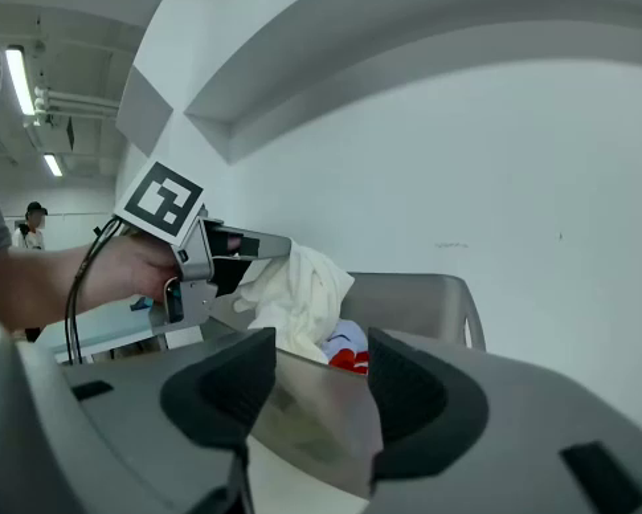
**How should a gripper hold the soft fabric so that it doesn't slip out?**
Pinch a thick fold firmly

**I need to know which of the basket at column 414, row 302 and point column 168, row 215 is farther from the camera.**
the basket at column 414, row 302

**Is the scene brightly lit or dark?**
Brightly lit

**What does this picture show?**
A hand working a gripper device with a black-and-white square marker holds cream fabric over a grey bin, seen from another gripper's camera in a white-walled room.

